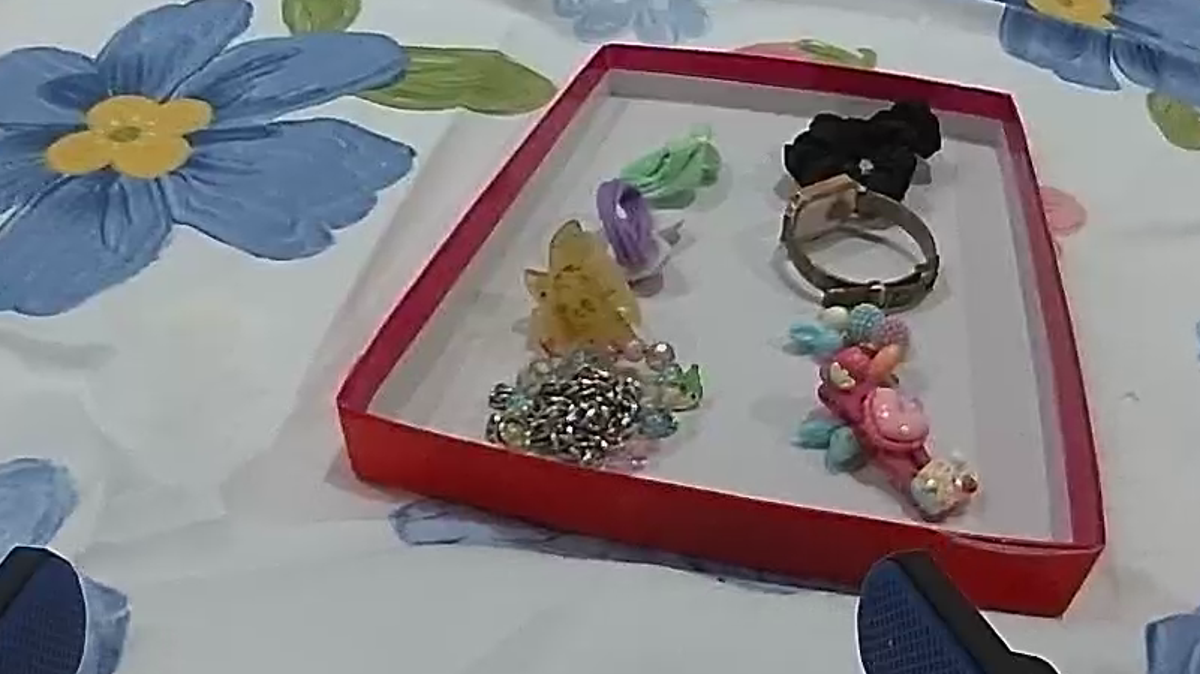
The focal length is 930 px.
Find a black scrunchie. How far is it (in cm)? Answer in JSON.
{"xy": [865, 137], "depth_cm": 37.4}
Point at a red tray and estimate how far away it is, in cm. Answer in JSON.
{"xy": [712, 523], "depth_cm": 22.1}
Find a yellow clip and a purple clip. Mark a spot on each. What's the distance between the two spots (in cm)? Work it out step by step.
Yellow clip: at (585, 291), depth ~ 29.6 cm
Purple clip: at (632, 219), depth ~ 35.2 cm
Difference in the image plane ~ 3.8 cm
Depth difference = 35.2 - 29.6 = 5.6 cm
Straight-line distance = sqrt(difference in the image plane**2 + depth difference**2) = sqrt(3.8**2 + 5.6**2) = 6.8 cm
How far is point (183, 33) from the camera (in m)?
0.503
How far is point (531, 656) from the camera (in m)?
0.178
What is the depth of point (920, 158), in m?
0.393
